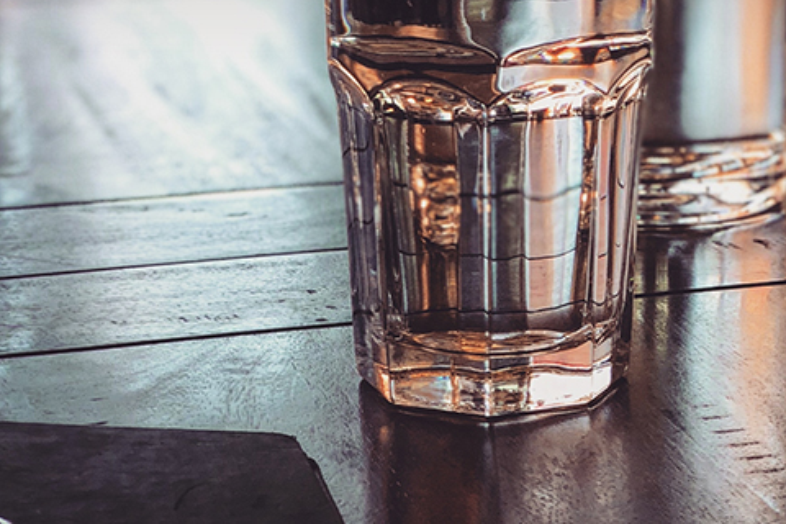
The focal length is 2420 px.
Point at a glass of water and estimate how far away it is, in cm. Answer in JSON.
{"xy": [490, 130], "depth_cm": 57.3}
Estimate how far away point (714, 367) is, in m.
0.60
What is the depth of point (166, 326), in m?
0.62
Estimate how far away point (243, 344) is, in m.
0.61
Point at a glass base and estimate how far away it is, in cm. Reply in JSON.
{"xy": [493, 372], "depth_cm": 56.5}
